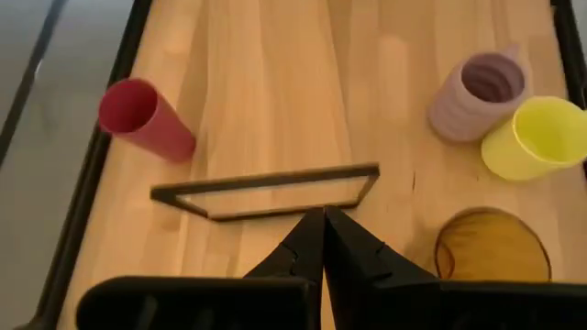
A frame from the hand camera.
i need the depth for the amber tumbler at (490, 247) Roughly 34.0 centimetres from the viewpoint.
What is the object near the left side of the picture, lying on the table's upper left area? A red cup
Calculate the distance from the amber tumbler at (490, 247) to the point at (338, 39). They're about 38.6 centimetres apart.
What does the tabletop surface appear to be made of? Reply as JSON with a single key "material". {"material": "wood"}
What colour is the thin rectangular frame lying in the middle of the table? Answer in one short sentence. The frame is dark brown or black.
